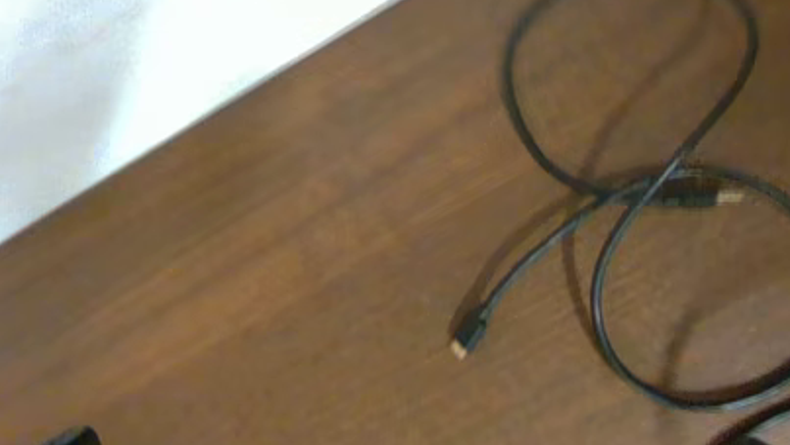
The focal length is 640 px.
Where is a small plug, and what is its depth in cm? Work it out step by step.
Location: (469, 332)
Edges: (457, 357), (482, 306)
Size in pixels = √((482 − 457)² + (357 − 306)²) = 57 px
Physical size ≈ 3.3 cm
Distance from the camera = focal length × physical size ÷ size in pixels = 640 × 3.3 ÷ 57 = 37.1 cm
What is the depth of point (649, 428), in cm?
34.6
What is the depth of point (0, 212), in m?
0.438
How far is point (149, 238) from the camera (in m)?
0.440
